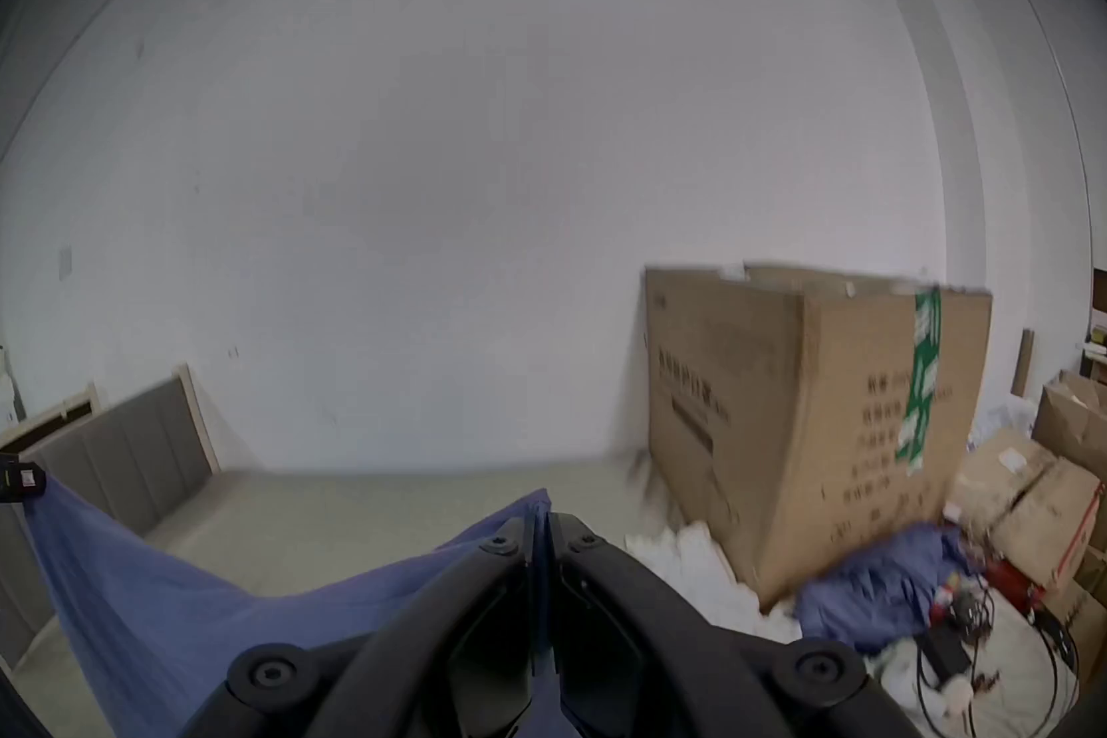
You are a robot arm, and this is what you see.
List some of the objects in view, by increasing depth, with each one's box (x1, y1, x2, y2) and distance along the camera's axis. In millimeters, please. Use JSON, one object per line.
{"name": "large cardboard box", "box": [646, 265, 991, 606], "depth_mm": 369}
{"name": "white cloth", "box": [625, 521, 801, 644], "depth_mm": 533}

